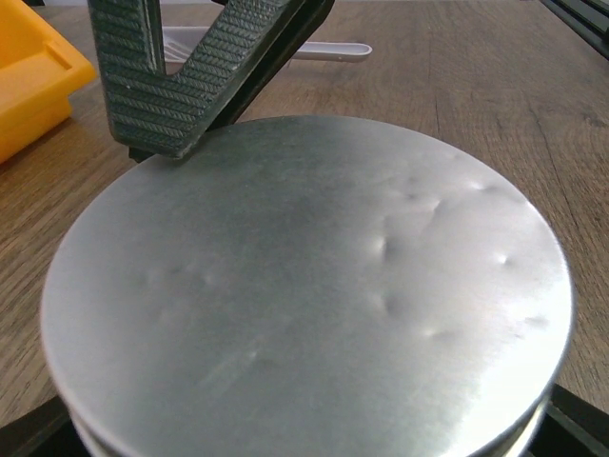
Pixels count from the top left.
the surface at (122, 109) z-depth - 7.2 centimetres.
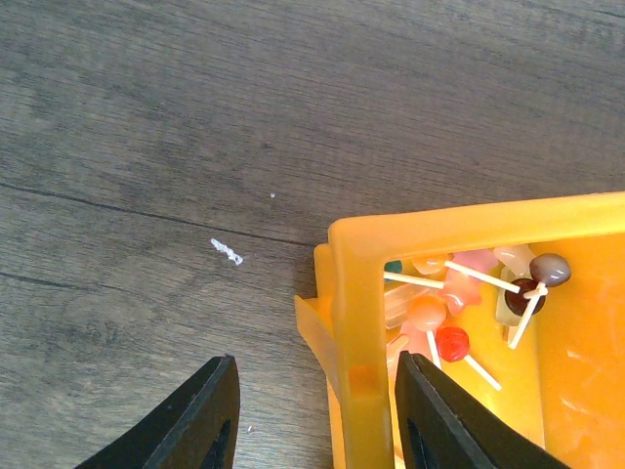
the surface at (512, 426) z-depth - 17.1 centimetres.
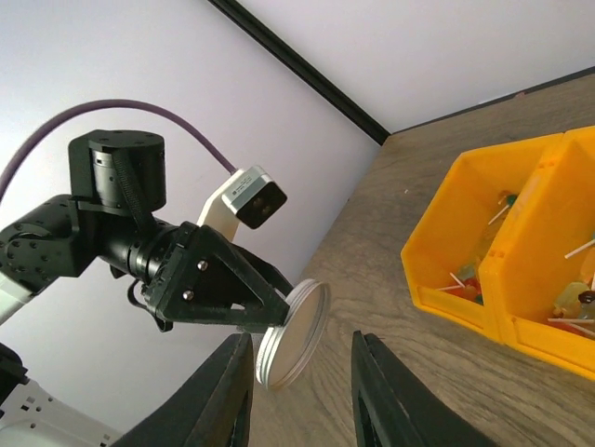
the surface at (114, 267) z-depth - 33.2 centimetres.
